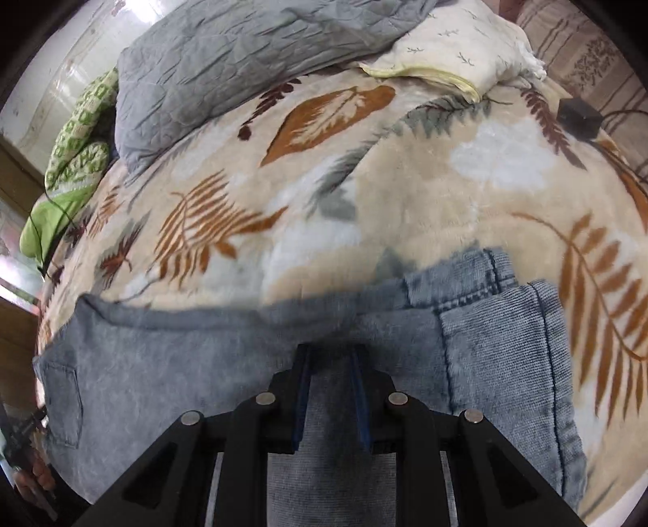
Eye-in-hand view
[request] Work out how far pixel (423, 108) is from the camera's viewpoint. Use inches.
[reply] 6.5 inches
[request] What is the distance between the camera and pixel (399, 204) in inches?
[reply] 5.4 inches
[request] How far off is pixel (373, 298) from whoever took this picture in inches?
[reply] 4.6 inches
